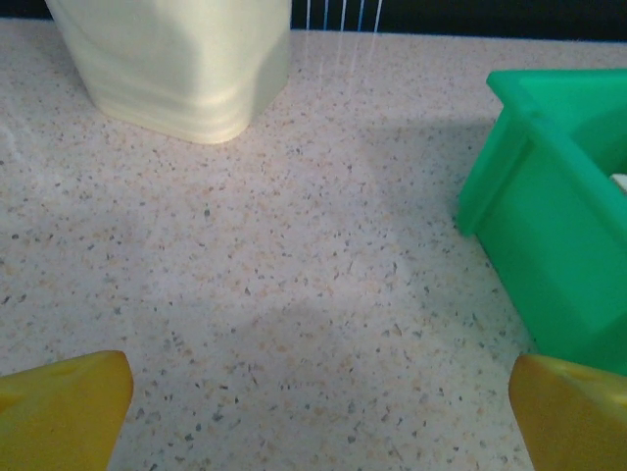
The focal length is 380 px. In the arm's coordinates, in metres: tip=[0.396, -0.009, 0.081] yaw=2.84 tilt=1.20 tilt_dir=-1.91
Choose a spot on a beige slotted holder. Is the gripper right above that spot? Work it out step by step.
Beige slotted holder: at (177, 59)
Going straight down, the gripper lands at: (304, 445)
Offset right in the image ~ -0.079 m
Offset up in the image ~ 0.177 m
Image right, in the arm's axes = (cos(yaw), sin(yaw)) = (cos(2.84), sin(2.84)) = (-0.955, 0.297)
Image up, in the arm's axes = (-sin(yaw), cos(yaw)) = (-0.297, -0.955)
Move = offset right * image right + offset up * image up = -0.079 * (-0.955, 0.297) + 0.177 * (-0.297, -0.955) = (0.023, -0.192) m
Goal = tip + move = (0.396, -0.009) + (0.023, -0.192) = (0.419, -0.201) m
Distance to move = sqrt(0.023**2 + (-0.192)**2) = 0.193 m
Lined up (within 0.02 m)? 0.193 >= 0.02, so no
